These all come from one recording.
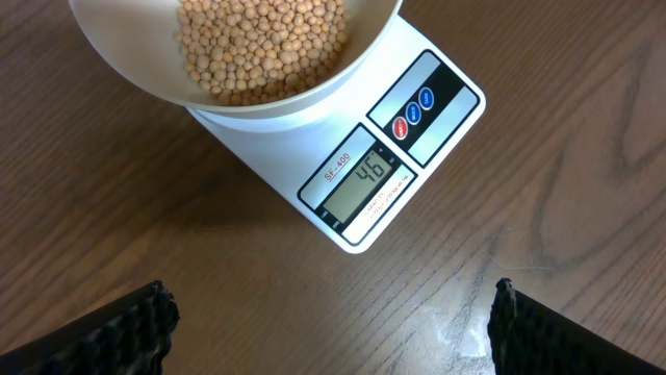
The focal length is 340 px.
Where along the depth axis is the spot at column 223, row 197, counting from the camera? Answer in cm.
25.2 cm

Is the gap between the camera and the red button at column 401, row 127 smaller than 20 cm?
No

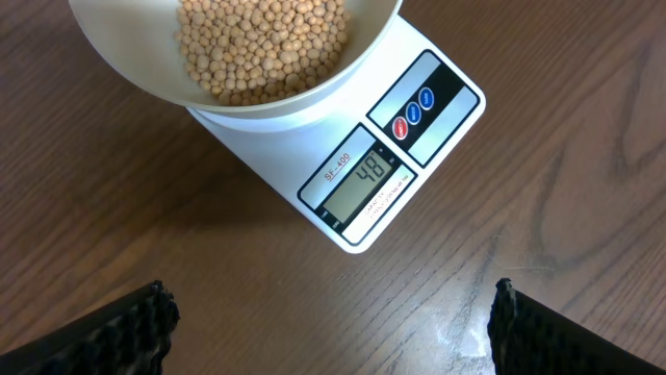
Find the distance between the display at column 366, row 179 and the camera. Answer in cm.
23.8 cm

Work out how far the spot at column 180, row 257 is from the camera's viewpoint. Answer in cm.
24.7 cm

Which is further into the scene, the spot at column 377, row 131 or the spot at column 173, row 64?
The spot at column 377, row 131

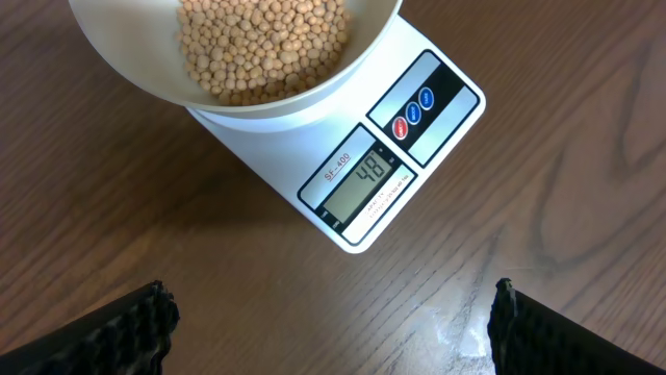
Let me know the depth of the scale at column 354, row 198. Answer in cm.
23.6 cm

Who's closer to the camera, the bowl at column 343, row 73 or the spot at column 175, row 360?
The bowl at column 343, row 73

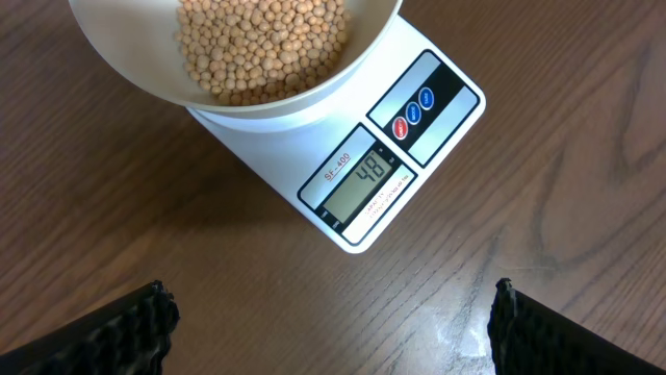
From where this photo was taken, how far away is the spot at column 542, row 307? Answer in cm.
8.1 cm

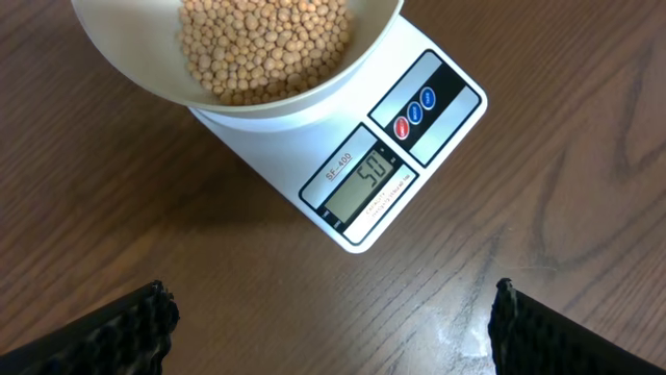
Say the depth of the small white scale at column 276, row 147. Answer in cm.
23.5 cm

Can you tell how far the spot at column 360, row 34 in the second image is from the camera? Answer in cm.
20.8 cm

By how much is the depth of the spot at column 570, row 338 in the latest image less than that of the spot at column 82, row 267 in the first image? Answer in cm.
17.7 cm

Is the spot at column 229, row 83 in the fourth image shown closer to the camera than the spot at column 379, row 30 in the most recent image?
No

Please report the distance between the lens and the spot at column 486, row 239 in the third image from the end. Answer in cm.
25.1 cm

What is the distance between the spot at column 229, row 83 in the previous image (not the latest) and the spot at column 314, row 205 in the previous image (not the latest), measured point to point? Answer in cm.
9.6 cm

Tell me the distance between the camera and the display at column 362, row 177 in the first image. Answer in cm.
23.7 cm

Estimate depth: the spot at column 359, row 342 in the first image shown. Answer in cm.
24.2 cm

